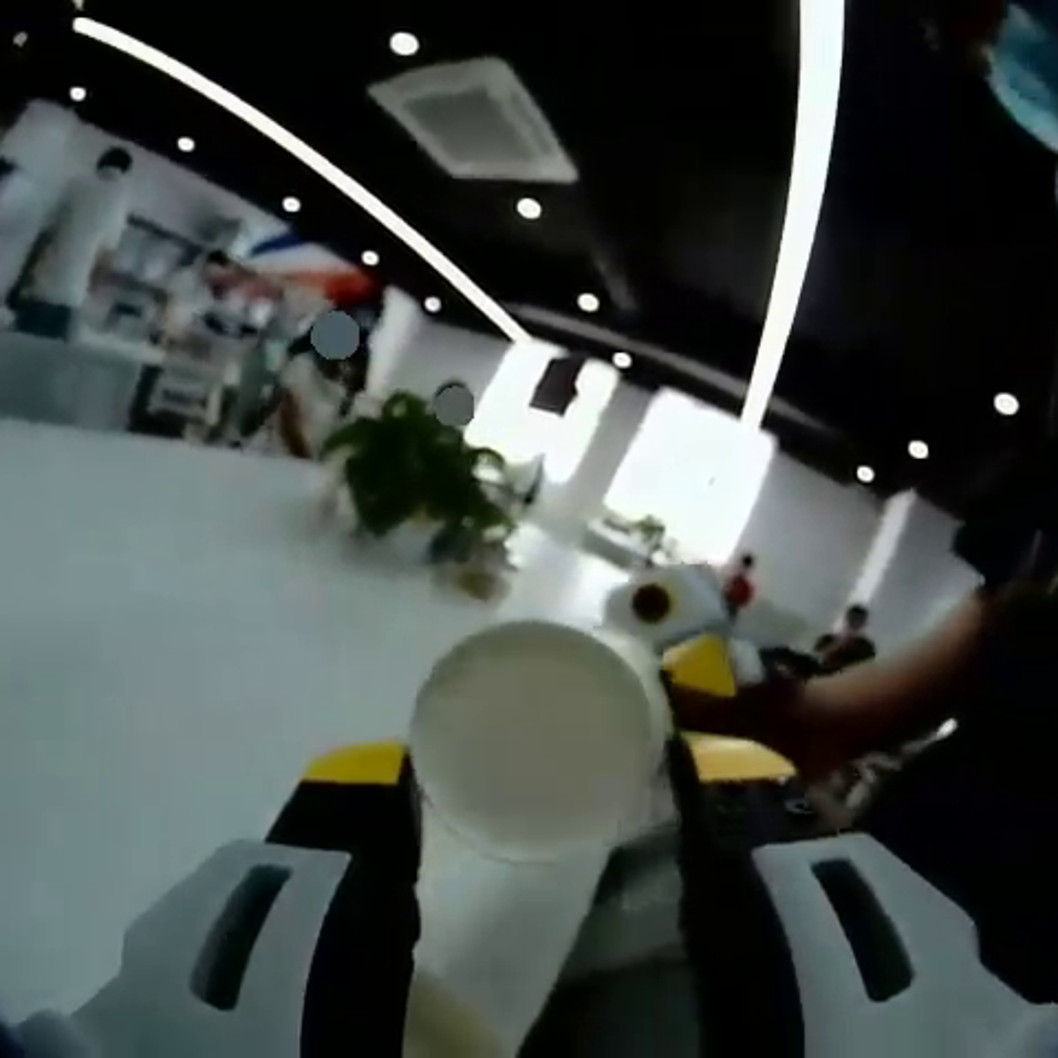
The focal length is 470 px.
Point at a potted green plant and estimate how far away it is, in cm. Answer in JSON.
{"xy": [411, 468], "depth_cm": 76.3}
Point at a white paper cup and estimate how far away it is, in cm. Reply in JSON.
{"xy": [538, 728], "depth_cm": 9.7}
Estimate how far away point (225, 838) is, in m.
0.209
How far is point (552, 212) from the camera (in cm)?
296.4
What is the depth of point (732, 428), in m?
5.204
